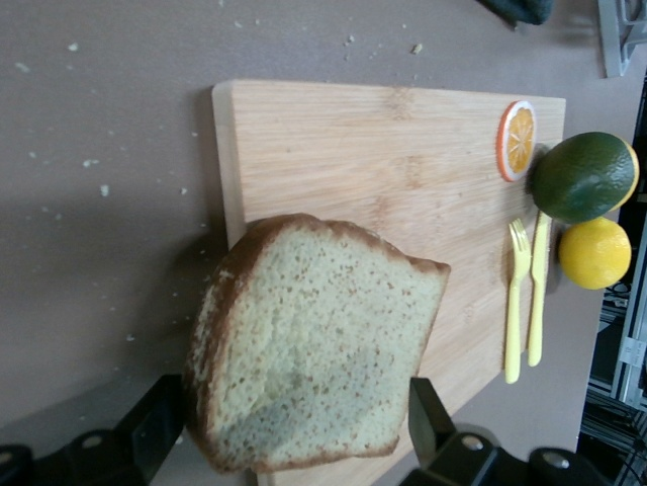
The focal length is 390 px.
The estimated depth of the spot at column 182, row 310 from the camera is 16.2 centimetres.
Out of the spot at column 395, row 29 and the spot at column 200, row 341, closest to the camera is the spot at column 200, row 341.
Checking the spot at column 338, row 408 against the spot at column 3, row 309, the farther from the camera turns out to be the spot at column 338, row 408.
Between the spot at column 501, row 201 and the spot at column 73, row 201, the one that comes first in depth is the spot at column 73, row 201.
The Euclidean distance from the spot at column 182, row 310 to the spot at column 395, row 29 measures 18.3 centimetres.
